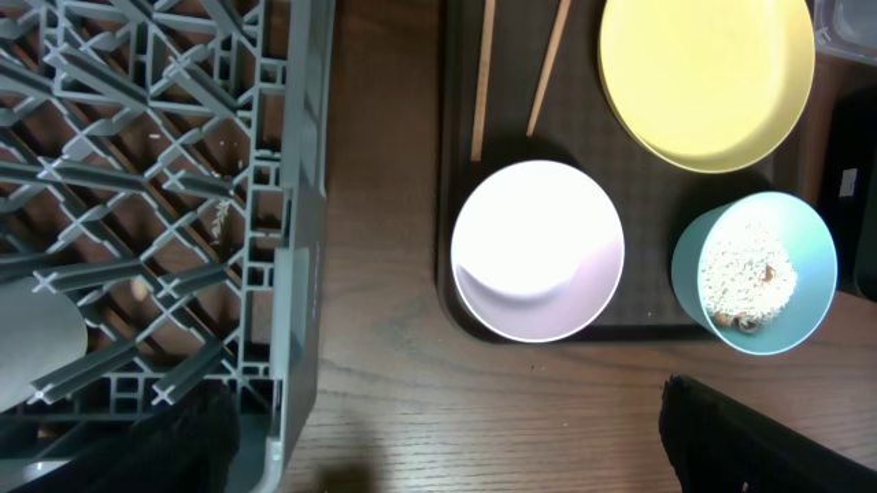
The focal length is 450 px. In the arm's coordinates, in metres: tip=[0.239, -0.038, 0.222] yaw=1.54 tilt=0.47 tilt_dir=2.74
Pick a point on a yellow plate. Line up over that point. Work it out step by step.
Yellow plate: pixel (707, 60)
Where the gripper would land: (381, 287)
Error right in the image ~ 0.257 m
Error up in the image ~ 0.180 m
Image right, in the arm's axes = (cos(yaw), sin(yaw)) = (cos(1.54), sin(1.54)) = (0.031, 1.000)
Image up, in the arm's axes = (-sin(yaw), cos(yaw)) = (-1.000, 0.031)
Move = error right * image right + error up * image up = 0.257 * (0.031, 1.000) + 0.180 * (-1.000, 0.031) = (-0.172, 0.263) m
New position = tip + move = (0.239, -0.038) + (-0.172, 0.263) = (0.067, 0.225) m
Length of the move = sqrt((-0.172)**2 + 0.263**2) = 0.314 m
Lined up before the move (within 0.02 m)? 0.314 >= 0.02, so no
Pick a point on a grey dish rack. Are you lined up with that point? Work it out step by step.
Grey dish rack: pixel (80, 408)
Where the gripper would land: (381, 287)
Error right in the image ~ -0.193 m
Error up in the image ~ -0.076 m
Image right, in the arm's axes = (cos(yaw), sin(yaw)) = (cos(1.54), sin(1.54)) = (0.031, 1.000)
Image up, in the arm's axes = (-sin(yaw), cos(yaw)) = (-1.000, 0.031)
Move = error right * image right + error up * image up = -0.193 * (0.031, 1.000) + (-0.076) * (-1.000, 0.031) = (0.070, -0.195) m
New position = tip + move = (0.239, -0.038) + (0.070, -0.195) = (0.309, -0.233) m
Length of the move = sqrt(0.070**2 + (-0.195)**2) = 0.207 m
Lined up (within 0.02 m)? 0.207 >= 0.02, so no
